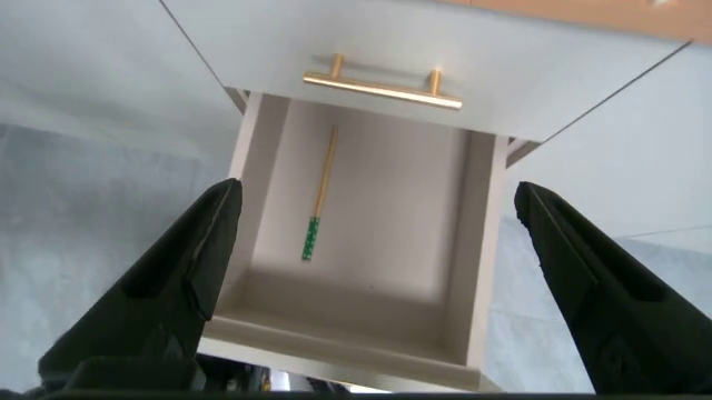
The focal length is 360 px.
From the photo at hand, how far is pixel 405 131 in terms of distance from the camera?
0.66 meters

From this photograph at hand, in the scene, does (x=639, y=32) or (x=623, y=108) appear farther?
(x=623, y=108)

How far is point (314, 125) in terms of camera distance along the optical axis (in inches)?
25.41

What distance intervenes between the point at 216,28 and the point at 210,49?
0.127 feet

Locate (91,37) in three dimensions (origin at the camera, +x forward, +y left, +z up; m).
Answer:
(0.351, 0.256, 0.157)

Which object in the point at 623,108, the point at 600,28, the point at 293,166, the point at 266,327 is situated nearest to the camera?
the point at 600,28

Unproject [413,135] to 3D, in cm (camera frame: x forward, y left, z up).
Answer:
(65.7, -10.5, 11.4)

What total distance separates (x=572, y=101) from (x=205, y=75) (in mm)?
367

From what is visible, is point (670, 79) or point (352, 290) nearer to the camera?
point (670, 79)

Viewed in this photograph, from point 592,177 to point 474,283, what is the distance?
23.0 cm

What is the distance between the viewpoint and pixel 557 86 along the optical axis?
0.30m

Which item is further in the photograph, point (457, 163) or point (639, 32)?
point (457, 163)

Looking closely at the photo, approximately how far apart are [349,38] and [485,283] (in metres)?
0.35

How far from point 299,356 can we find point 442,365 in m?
0.17

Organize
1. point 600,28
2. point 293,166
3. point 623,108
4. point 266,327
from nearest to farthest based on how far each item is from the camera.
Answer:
1. point 600,28
2. point 623,108
3. point 266,327
4. point 293,166

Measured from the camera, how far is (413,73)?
323 mm

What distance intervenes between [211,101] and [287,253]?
26.6 centimetres

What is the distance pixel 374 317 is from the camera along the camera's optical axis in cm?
58.9

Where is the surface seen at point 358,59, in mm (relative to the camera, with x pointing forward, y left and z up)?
(313, -3, 120)

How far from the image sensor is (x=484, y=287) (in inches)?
18.73

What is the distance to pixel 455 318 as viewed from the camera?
0.53 m

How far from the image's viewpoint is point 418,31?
0.864 feet

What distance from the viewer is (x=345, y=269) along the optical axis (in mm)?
606
